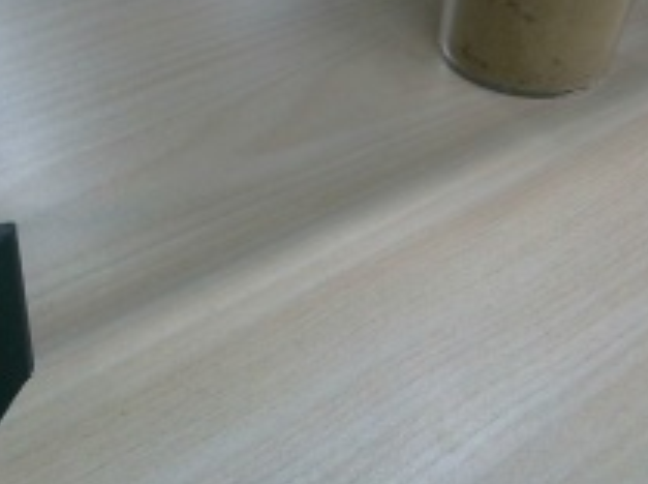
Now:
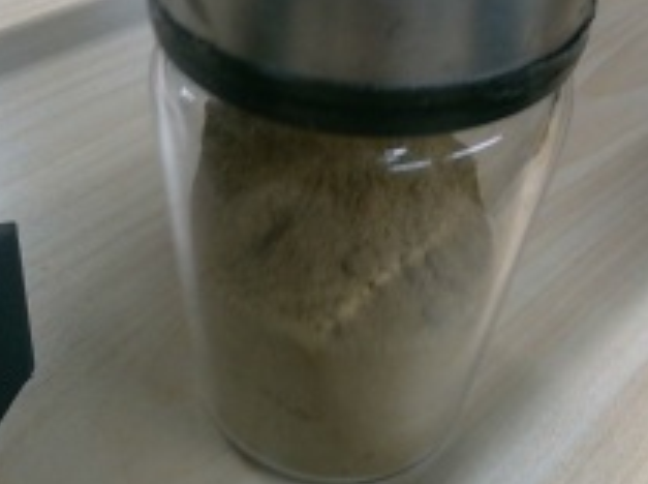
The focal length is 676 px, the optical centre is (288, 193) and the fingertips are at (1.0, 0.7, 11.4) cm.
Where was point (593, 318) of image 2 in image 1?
out of view
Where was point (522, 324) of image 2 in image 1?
[641, 51]
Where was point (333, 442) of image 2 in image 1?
[540, 45]
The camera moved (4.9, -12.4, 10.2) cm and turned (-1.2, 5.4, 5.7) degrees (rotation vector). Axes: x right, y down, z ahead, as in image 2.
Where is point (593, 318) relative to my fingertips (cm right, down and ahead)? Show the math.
In image 1: out of view, so can't triangulate
Depth by eye ≈ 20.8 cm
Right of the camera = (x - centre x) * depth / focal length = (593 - 288) * 20.8 / 676 = 9.4 cm
Down from the camera = (y - centre y) * depth / focal length = (318 - 193) * 20.8 / 676 = 3.8 cm
Offset = (right, down, depth) - fingertips = (9.4, 3.8, 20.8) - (1.0, 0.7, 11.4) = (8.4, 3.1, 9.4) cm
Is that point where the fingertips would close? no
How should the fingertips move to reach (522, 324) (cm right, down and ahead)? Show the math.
In image 1: (641, 51)
Lens distortion: small
Corrected for the turn = (641, 51) rotated by (1.2, -5.4, -5.7) degrees = (549, 12)
Parallax in y = 12 - 324 = -312 px
Pixels from centre = 12 - 193 = -181 px
Depth = (focal length * move down - pixels from centre * move ahead) / parallax = (676 * (-12.4) - (-181) * 10.2) / (-312) = (-8382.4 - (-1846.2)) / (-312) = -6536.2 / (-312) = 20.9 cm
Right of the camera = (x - centre x) * depth / focal length = (522 - 288) * 20.9 / 676 = 7.2 cm
Down from the camera = (y - centre y) * depth / focal length = (324 - 193) * 20.9 / 676 = 4.1 cm
Offset = (right, down, depth) - fingertips = (7.2, 4.1, 20.9) - (1.0, 0.7, 11.4) = (6.2, 3.4, 9.5) cm
Is that point where the fingertips would close? no
